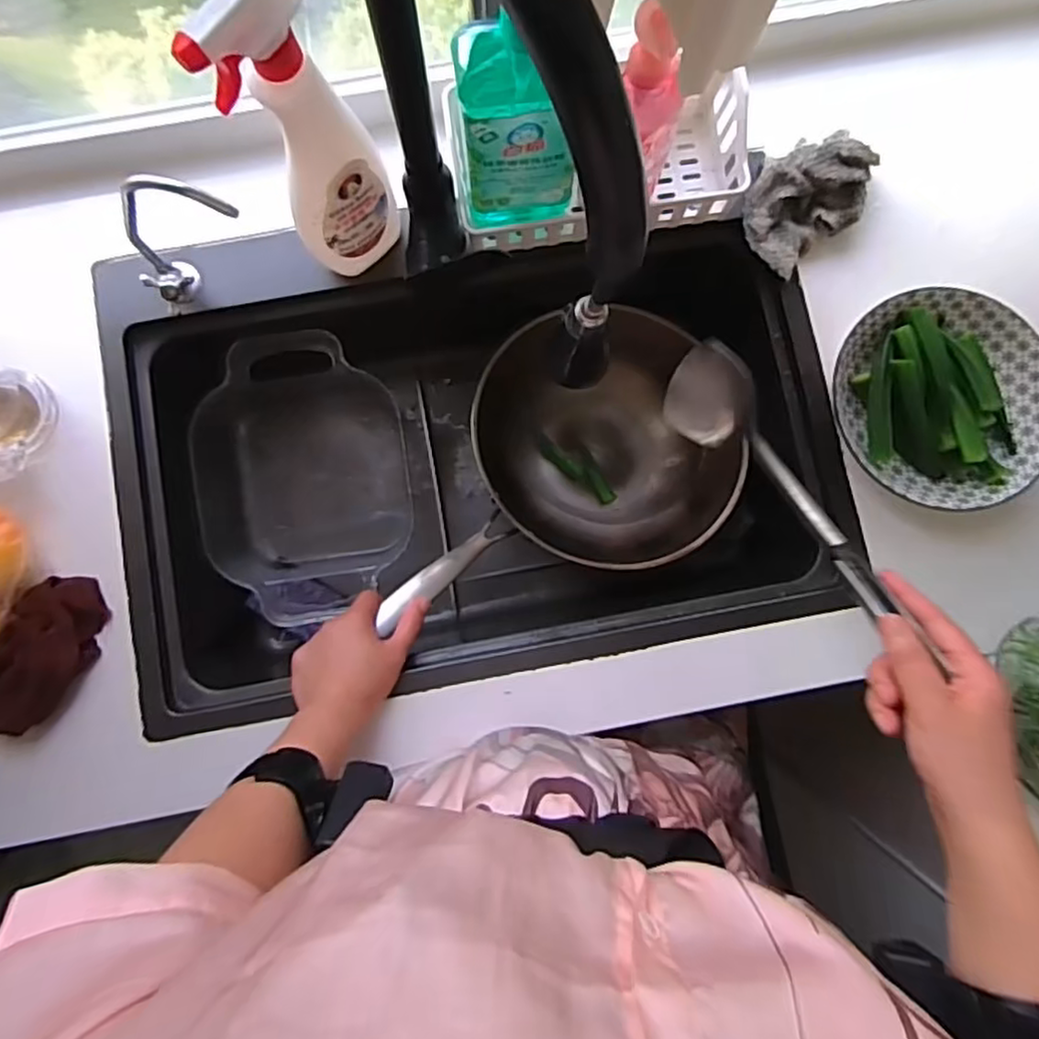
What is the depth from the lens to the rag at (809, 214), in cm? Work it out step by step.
Edge pixels: (749, 247), (869, 147)
Real span across the view ≈ 15.0 cm
Span in the image = √((869 − 749)² + (247 − 147)²) = 156 px
Focal length ≈ 660 px
Distance from the camera = focal length × real span ÷ span in the image = 660 × 15.0 ÷ 156 = 63.5 cm
